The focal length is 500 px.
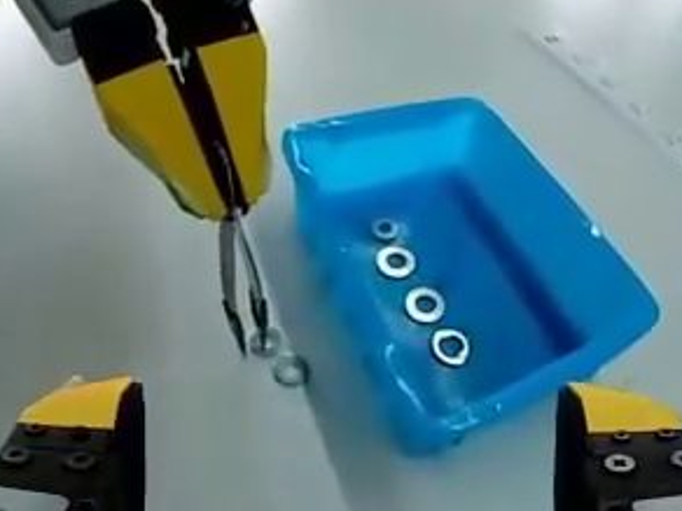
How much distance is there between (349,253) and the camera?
0.647 feet

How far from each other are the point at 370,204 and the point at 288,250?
0.183 ft

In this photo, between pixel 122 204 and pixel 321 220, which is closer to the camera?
pixel 321 220

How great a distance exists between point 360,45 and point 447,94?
0.097 meters

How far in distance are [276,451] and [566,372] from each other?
118 millimetres

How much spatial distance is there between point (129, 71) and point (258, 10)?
383 mm

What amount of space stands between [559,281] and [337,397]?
0.123 meters

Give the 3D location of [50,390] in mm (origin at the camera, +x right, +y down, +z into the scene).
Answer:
(-135, 69, 197)

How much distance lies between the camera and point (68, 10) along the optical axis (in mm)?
107

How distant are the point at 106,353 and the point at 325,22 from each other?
0.360 m

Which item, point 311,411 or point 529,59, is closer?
point 311,411

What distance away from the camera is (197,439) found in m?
0.194

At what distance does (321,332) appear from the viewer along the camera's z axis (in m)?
0.231

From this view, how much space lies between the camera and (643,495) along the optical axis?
86 millimetres

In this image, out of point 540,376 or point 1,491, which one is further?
point 540,376

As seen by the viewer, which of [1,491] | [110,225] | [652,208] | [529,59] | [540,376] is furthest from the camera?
[529,59]

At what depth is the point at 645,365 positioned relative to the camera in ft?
0.725

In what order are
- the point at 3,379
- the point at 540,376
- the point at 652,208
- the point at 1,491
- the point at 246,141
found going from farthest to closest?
the point at 652,208 → the point at 3,379 → the point at 540,376 → the point at 246,141 → the point at 1,491

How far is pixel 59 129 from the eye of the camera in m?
0.312

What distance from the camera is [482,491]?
0.186m

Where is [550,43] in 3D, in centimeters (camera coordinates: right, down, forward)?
(21.5, -21.0, 43.6)

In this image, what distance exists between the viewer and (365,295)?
18.6 centimetres

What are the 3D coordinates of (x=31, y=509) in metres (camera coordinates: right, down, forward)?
(-0.069, 0.061, 0.085)
